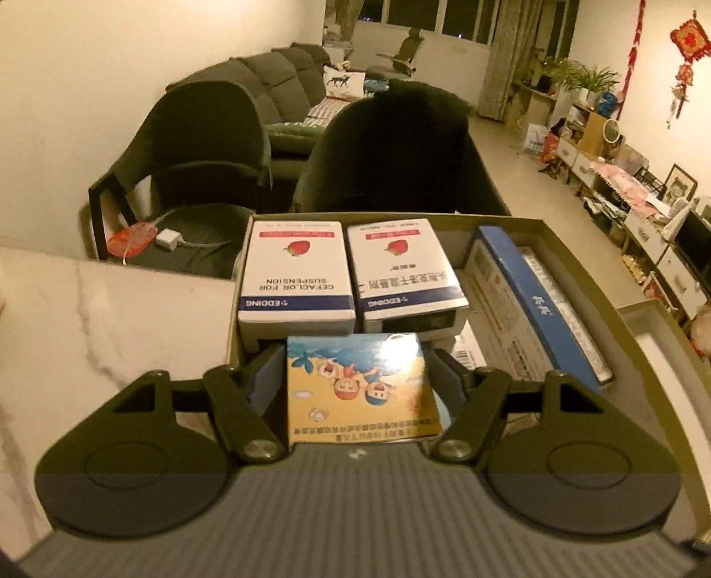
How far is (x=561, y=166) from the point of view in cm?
267.6

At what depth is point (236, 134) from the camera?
806mm

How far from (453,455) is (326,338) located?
0.11 meters

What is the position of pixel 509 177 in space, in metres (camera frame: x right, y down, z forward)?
(1.271, -0.831, 2.499)

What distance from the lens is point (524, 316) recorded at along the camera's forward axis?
184 mm

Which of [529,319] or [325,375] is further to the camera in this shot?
[529,319]

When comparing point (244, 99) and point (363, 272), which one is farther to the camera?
point (244, 99)

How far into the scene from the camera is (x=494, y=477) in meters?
0.05

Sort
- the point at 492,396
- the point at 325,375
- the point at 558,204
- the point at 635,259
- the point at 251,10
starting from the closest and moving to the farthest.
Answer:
the point at 492,396 < the point at 325,375 < the point at 251,10 < the point at 635,259 < the point at 558,204

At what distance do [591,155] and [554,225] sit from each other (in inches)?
40.44

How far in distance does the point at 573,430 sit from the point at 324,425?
0.326 ft

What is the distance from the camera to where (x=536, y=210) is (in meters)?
2.13

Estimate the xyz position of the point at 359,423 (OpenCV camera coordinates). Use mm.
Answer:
(0, 62, 130)

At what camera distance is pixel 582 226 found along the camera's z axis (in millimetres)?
2074

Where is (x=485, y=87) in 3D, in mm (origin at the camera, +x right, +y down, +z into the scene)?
(1701, -2531, 3700)

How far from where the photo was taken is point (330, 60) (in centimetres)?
255.9

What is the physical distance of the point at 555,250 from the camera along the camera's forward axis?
0.795ft

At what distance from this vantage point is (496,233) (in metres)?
0.24

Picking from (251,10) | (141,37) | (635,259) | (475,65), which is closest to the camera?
(141,37)

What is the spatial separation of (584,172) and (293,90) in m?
2.41

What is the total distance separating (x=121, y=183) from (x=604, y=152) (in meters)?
3.37

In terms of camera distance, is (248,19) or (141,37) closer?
(141,37)

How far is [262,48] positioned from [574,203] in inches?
105.17
